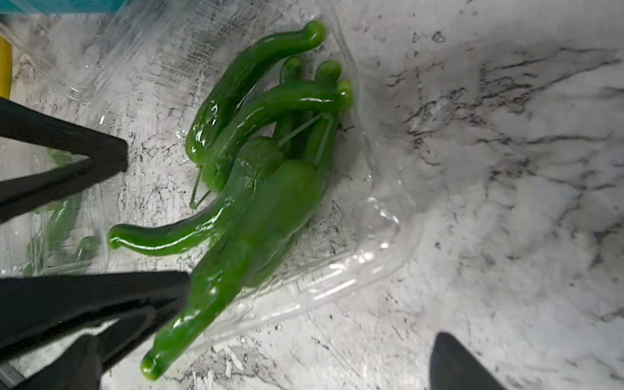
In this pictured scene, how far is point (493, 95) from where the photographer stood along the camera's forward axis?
155mm

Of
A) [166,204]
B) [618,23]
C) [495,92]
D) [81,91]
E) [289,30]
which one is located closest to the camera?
[618,23]

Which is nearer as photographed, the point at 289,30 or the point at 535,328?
the point at 535,328

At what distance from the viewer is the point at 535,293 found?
0.152 metres

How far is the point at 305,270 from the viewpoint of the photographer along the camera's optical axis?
208mm

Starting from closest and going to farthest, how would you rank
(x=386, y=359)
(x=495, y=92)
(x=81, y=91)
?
(x=495, y=92)
(x=386, y=359)
(x=81, y=91)

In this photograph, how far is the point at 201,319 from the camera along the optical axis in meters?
0.149

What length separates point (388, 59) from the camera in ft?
0.581

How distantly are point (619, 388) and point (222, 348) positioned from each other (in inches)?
6.90

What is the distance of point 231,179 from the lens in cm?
16.8

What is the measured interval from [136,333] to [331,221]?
9.9 centimetres

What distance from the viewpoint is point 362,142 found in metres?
0.186

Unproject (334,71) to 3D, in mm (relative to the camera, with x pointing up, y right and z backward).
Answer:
(54, 10, -188)

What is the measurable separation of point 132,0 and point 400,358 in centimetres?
29.6

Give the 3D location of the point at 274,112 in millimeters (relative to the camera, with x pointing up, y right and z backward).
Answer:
(33, -17, -175)

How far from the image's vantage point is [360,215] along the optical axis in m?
0.189

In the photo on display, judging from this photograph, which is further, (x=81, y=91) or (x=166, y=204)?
(x=81, y=91)

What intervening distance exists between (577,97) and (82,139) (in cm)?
17.5

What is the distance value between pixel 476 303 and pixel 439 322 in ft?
0.052

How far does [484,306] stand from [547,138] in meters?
0.058

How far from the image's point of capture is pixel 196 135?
19.4cm

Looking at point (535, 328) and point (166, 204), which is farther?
point (166, 204)

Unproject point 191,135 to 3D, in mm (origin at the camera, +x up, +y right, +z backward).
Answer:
(27, -59, -196)
